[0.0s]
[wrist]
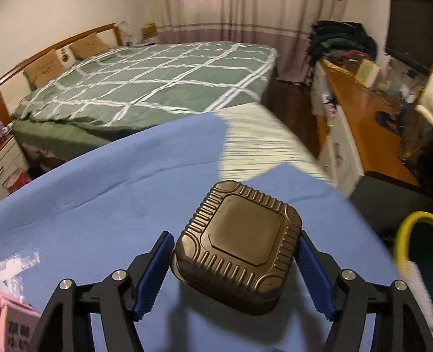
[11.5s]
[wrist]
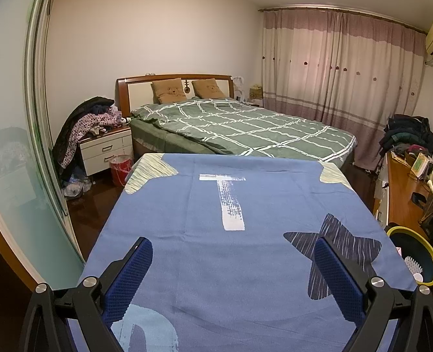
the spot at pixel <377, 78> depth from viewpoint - 197.0 cm
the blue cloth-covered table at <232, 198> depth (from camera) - 44.6 cm
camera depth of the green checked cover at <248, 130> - 167.3 cm
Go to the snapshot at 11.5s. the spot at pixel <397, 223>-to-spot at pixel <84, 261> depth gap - 36.7 cm
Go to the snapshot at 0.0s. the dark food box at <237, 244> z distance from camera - 9.1 cm
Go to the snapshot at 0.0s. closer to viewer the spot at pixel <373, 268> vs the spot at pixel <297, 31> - the spot at pixel <373, 268>
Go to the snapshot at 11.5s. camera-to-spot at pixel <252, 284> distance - 25.5 cm
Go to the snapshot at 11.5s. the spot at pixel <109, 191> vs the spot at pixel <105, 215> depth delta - 31.6 cm
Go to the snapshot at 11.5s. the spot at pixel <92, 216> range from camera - 145.9 cm
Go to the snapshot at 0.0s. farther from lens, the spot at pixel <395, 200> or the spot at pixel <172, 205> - the spot at pixel <395, 200>
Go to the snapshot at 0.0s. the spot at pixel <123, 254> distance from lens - 13.9 cm
